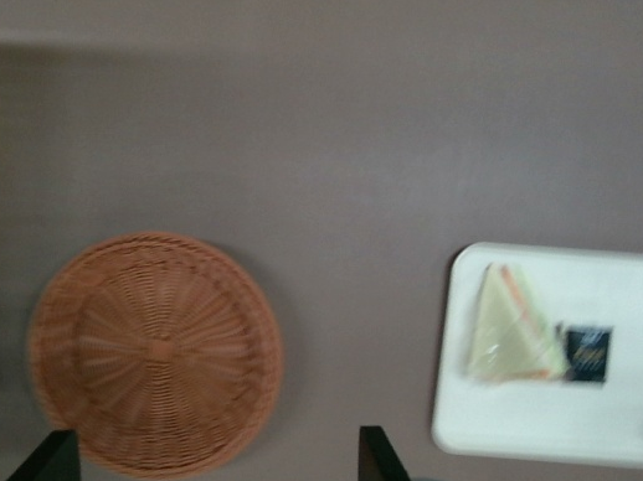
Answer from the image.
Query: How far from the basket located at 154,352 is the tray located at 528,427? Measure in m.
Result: My estimate is 0.484 m.
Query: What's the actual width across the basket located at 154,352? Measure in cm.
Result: Close to 29.2 cm.
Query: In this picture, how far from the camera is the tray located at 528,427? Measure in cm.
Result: That's 61.4 cm.
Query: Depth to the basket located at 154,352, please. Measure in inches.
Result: It's about 23.5 in away.
